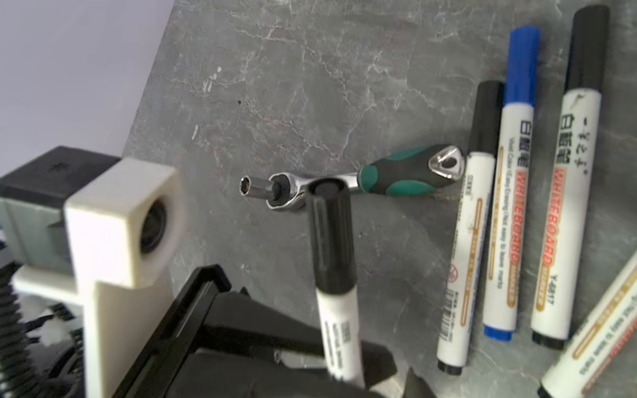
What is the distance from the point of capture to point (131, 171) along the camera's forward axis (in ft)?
0.40

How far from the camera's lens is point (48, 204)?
0.11 m

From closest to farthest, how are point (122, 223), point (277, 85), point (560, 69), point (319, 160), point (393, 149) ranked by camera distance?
point (122, 223)
point (560, 69)
point (393, 149)
point (319, 160)
point (277, 85)

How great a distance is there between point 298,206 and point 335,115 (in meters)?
0.07

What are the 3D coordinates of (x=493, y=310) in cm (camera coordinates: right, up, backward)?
(8.2, -4.8, -16.3)

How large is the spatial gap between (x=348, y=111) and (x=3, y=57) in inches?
17.45

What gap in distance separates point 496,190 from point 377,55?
0.12m

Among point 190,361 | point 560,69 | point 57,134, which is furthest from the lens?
point 57,134

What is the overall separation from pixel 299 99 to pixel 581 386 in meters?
0.24

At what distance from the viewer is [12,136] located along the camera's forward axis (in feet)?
1.59

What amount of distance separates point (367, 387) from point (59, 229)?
0.12 m

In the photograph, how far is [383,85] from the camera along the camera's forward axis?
0.754 ft

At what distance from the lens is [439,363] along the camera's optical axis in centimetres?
18.0

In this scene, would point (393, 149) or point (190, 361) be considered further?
point (393, 149)

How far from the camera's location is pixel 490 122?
17.3cm

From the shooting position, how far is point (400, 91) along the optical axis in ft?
0.72

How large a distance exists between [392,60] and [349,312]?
164 mm

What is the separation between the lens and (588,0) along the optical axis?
0.16 meters

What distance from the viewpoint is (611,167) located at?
0.15 m

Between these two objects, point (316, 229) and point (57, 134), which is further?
point (57, 134)

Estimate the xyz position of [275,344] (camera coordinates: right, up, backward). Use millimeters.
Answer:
(-18, -57, -151)

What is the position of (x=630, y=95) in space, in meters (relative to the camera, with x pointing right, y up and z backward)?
(0.132, 0.041, -0.144)

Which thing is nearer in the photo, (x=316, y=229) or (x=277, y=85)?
(x=316, y=229)
